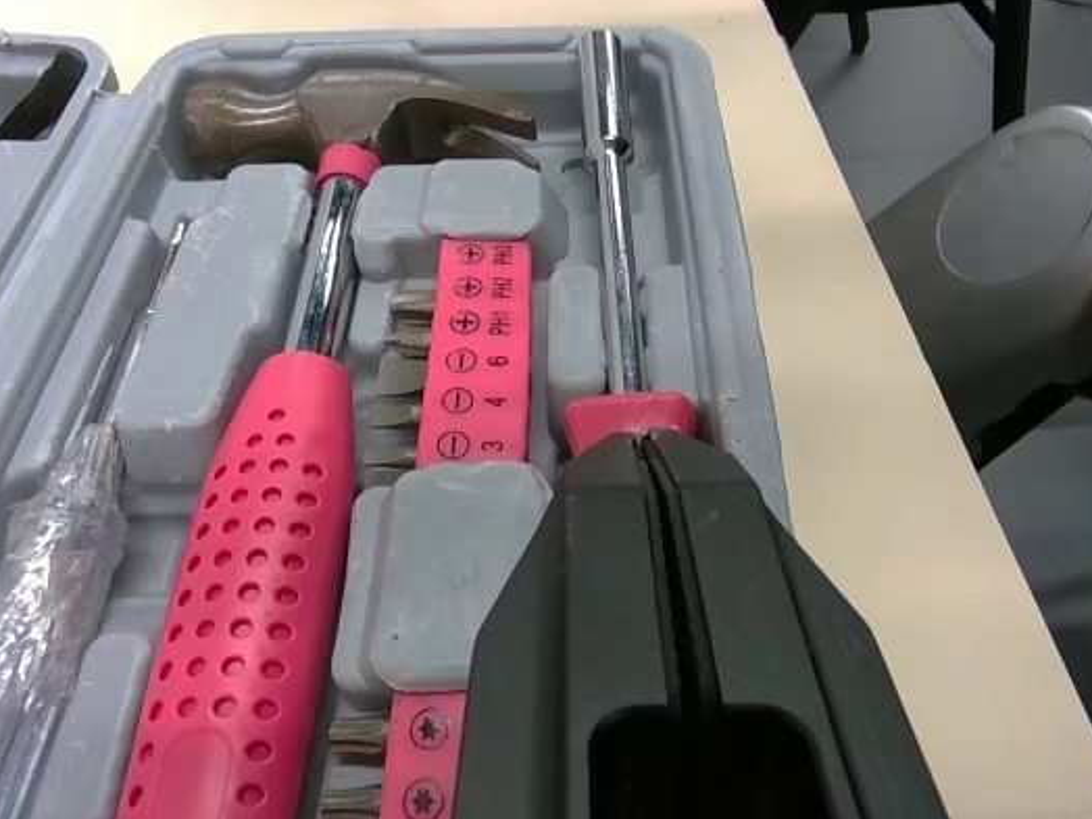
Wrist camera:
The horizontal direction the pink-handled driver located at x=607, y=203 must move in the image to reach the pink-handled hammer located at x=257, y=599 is left.
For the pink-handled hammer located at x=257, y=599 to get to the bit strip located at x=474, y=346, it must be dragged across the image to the right.
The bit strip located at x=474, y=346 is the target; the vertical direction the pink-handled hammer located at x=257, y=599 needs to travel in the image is up.
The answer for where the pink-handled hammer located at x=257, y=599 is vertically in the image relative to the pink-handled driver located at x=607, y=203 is down.
